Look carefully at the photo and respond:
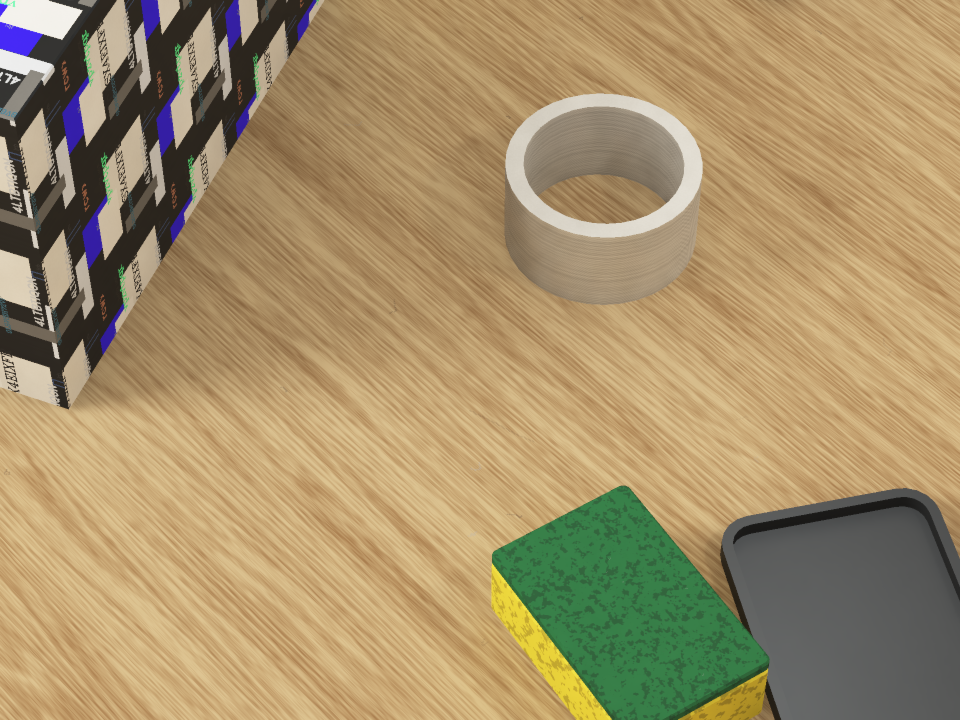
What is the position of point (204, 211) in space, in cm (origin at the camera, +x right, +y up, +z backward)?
(-13.5, 7.3, -131.1)

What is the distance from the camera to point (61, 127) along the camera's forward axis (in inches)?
44.52

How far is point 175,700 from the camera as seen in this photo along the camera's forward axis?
44.68 inches

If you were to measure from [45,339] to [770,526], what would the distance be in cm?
33.3

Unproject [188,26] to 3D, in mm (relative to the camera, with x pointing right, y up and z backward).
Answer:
(-134, 153, -1234)

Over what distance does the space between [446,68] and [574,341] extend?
7.53 inches

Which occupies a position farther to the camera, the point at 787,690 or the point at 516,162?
the point at 516,162

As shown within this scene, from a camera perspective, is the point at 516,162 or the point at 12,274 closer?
the point at 12,274

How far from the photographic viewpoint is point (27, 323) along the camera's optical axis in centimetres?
119.2

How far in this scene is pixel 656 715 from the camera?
108.3 centimetres

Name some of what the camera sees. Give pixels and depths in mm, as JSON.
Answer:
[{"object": "sponge", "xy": [625, 619], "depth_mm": 1113}]

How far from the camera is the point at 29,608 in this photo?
1.16 meters

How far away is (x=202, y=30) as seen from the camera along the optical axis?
125.2 cm

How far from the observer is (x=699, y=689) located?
3.580 ft

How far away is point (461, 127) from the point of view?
134.7cm

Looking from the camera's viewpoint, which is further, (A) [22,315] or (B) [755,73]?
(B) [755,73]

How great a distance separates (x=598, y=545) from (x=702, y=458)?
0.10 meters

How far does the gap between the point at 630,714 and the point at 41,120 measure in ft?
1.13
